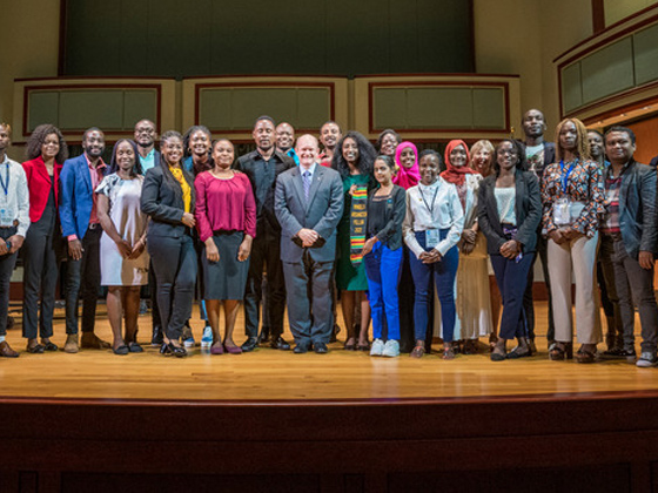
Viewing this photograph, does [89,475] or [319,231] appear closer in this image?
[89,475]

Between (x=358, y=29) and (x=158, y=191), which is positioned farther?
(x=358, y=29)

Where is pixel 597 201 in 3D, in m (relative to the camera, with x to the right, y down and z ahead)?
(1.51, -0.26, 3.37)

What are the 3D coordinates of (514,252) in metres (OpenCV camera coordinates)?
(1.09, 0.04, 3.51)

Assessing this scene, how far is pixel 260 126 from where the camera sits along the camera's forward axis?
12.5 feet

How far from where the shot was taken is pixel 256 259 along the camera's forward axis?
3808 millimetres

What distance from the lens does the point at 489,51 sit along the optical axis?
30.3ft

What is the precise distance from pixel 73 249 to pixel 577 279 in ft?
10.1

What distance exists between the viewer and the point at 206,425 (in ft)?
6.87

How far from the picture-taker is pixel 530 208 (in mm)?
3571

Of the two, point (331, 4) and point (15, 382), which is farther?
point (331, 4)

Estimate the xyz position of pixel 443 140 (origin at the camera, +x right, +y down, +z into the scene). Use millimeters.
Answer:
(1729, -1622, 8906)

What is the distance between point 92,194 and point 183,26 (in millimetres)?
6769

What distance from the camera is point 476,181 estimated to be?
153 inches

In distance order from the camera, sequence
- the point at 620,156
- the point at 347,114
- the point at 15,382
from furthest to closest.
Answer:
the point at 347,114 > the point at 620,156 > the point at 15,382

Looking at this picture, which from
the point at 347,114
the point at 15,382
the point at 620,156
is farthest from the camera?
the point at 347,114

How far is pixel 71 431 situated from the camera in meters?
2.05

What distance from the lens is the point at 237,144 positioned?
8.94 meters

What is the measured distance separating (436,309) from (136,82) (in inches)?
267

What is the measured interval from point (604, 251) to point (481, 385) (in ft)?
4.88

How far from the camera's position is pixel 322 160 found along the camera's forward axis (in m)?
4.17

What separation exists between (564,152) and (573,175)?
23 cm

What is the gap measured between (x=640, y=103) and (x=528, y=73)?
272 centimetres
